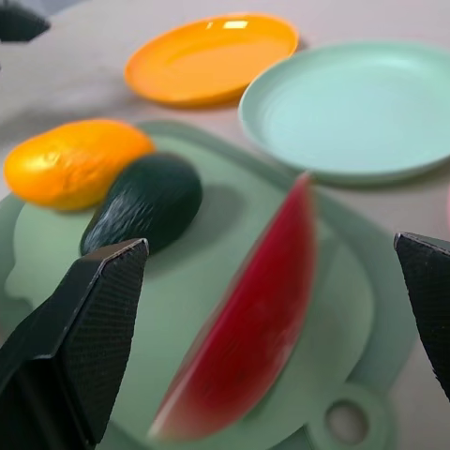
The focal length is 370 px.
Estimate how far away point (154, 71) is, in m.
0.44
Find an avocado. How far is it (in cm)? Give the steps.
Pixel: (152, 202)
Opposite edges: (108, 192), (180, 235)
Size in pixels = √((180 - 108)² + (235 - 192)²) = 84 px
Physical size ≈ 5.1 cm
Depth = focal length × physical size / size in pixels = 370 × 5.1 / 84 = 22.5 cm
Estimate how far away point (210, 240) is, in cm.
23.4
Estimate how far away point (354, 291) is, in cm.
18.9
